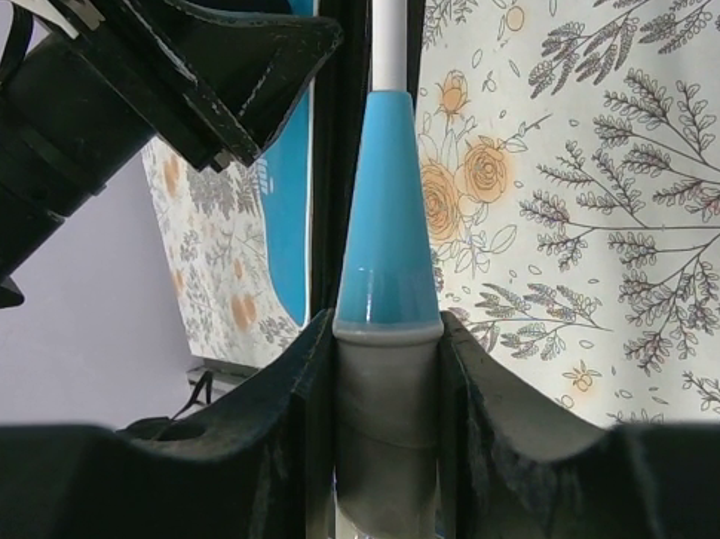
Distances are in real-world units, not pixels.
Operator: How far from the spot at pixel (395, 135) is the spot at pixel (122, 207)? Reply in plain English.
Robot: The real-world distance between the spot at pixel (122, 207) and the spot at pixel (395, 135) is approximately 815 millimetres.
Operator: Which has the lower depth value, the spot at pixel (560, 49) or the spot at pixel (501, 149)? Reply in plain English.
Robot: In the depth comparison of the spot at pixel (560, 49) and the spot at pixel (501, 149), the closer one is the spot at pixel (560, 49).
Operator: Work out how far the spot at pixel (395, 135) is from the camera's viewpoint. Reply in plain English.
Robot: The distance from the camera to the spot at pixel (395, 135) is 113 millimetres.
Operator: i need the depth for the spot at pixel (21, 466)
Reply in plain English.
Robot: Judging by eye, the spot at pixel (21, 466) is 34 millimetres from the camera.
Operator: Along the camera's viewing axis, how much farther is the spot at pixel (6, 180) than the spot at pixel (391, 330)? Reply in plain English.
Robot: Along the optical axis, the spot at pixel (6, 180) is offset behind the spot at pixel (391, 330) by 119 millimetres.
